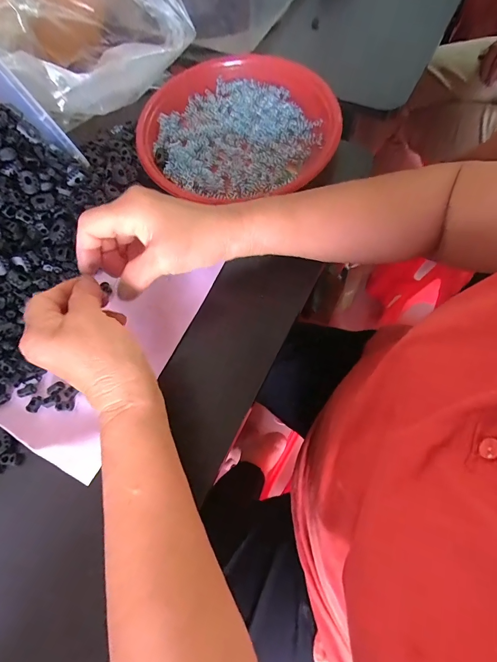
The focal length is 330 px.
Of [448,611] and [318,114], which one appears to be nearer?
[448,611]

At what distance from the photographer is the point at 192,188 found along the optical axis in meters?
0.385

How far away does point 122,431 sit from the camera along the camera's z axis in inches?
8.73

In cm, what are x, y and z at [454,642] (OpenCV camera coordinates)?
(9.5, 14.4, 15.3)

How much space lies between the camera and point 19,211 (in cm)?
33.8

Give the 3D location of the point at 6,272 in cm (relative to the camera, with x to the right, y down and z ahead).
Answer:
(-23.9, -5.8, 32.9)

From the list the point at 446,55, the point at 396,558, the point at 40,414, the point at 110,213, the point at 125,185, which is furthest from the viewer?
the point at 446,55

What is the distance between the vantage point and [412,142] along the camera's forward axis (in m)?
0.777

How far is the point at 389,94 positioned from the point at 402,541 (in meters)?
1.191

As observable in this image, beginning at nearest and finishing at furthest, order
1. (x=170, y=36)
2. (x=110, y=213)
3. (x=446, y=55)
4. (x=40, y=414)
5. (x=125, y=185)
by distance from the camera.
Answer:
1. (x=110, y=213)
2. (x=40, y=414)
3. (x=125, y=185)
4. (x=170, y=36)
5. (x=446, y=55)

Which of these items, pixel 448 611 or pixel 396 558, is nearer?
pixel 448 611

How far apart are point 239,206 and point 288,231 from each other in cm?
4.7

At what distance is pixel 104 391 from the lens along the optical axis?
0.230 metres

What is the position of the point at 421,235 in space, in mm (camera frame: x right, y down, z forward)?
(165, -91, 317)

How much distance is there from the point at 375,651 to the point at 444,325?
0.205 m

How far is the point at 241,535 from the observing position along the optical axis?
1.526 ft

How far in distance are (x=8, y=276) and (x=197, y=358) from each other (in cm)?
26.9

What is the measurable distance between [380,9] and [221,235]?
28.60 inches

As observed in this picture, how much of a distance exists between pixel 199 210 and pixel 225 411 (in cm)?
35.5

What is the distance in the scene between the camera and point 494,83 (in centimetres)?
64.9

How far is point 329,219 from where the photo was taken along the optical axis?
0.295 metres

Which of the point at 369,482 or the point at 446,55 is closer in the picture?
the point at 369,482

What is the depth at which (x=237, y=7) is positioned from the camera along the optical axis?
1.536 feet
